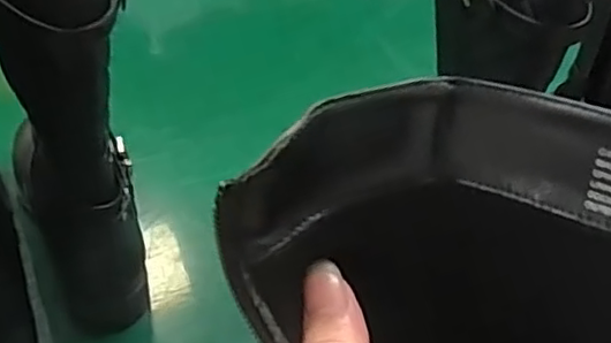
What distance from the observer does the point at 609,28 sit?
619 millimetres

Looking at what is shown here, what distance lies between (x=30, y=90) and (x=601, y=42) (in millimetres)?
480

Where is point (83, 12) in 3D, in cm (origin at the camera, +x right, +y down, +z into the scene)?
(-11.9, -8.6, 38.6)

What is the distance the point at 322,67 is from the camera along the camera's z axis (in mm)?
935

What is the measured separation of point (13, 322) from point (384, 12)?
2.063 ft

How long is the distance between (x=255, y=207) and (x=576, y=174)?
0.336ft

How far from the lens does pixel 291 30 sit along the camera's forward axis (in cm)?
99.9

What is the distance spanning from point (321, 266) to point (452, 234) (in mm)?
53

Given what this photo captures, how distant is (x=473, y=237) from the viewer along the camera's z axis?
0.823 feet

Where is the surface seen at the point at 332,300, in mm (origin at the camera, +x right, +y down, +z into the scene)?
(9, 39, 222)

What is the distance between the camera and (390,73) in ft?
2.923

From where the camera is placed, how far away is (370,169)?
0.230 m

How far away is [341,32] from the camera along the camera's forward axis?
0.966 meters

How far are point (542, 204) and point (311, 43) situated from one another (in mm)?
768

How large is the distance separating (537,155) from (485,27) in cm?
26.5

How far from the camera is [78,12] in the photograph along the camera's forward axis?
0.384 metres

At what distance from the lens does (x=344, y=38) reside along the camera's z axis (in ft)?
3.134

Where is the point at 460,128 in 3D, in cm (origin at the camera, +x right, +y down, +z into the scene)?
(5.1, -1.4, 23.4)
